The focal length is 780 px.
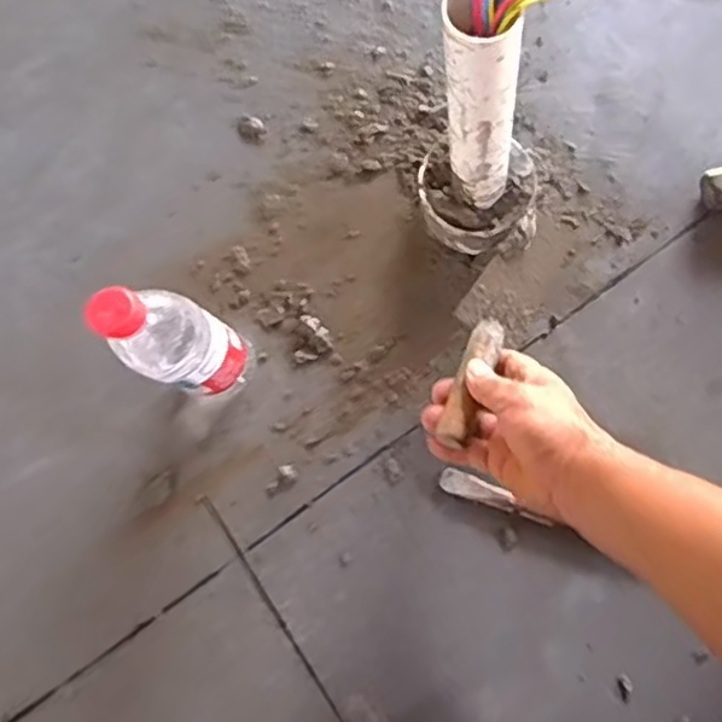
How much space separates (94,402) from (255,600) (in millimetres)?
233

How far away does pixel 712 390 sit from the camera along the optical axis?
0.68 meters

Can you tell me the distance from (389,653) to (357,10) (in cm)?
62.3

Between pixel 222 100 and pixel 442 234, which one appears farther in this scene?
pixel 222 100

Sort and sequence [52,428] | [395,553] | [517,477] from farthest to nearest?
[52,428] > [395,553] > [517,477]

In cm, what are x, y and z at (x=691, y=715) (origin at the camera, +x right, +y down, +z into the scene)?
(27.0, 28.5, 64.0)

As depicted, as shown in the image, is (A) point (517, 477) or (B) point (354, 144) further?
(B) point (354, 144)

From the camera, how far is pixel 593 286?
701 mm

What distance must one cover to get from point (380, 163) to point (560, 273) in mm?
210

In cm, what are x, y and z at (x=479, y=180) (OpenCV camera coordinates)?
(10.1, -15.3, 63.4)

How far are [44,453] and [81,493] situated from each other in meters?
0.05

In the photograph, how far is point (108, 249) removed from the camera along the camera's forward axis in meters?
0.78

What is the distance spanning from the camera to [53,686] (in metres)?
0.72

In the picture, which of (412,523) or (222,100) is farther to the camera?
(222,100)

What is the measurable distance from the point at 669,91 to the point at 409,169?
0.900 feet

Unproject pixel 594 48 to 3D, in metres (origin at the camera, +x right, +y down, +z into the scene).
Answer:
(0.241, -0.323, 0.748)

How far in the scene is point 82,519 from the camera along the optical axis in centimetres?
73.3

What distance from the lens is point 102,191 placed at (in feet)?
2.60

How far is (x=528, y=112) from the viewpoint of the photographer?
743 mm

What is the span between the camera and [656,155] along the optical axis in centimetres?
71.6

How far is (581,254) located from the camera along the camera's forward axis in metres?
0.71

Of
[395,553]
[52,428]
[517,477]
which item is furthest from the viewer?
[52,428]

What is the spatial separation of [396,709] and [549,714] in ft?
0.41
